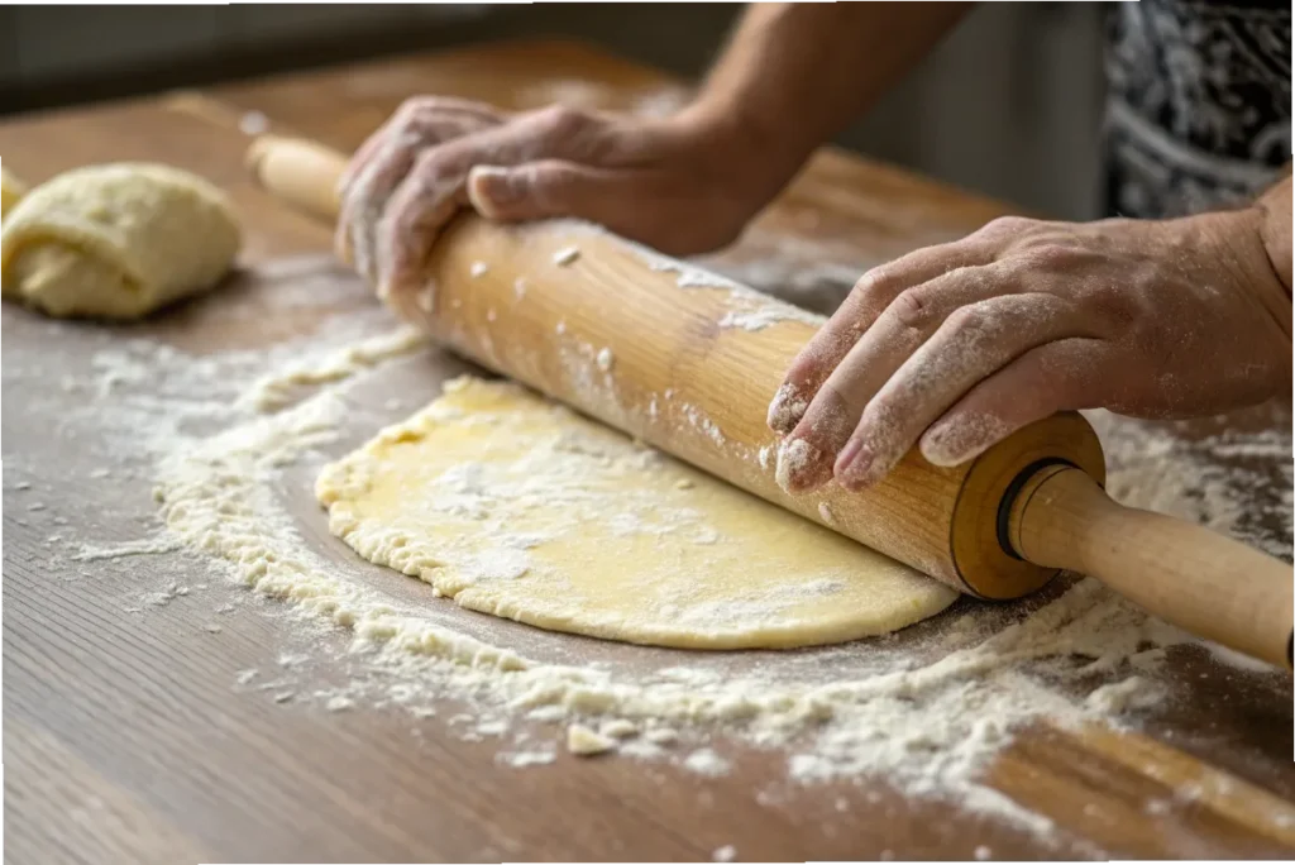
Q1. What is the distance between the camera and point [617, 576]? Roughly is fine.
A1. 74cm

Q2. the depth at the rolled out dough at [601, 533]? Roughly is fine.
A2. 77cm

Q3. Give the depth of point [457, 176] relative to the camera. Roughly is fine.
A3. 90cm

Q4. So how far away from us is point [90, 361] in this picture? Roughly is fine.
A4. 93cm

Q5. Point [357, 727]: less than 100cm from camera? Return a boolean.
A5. true

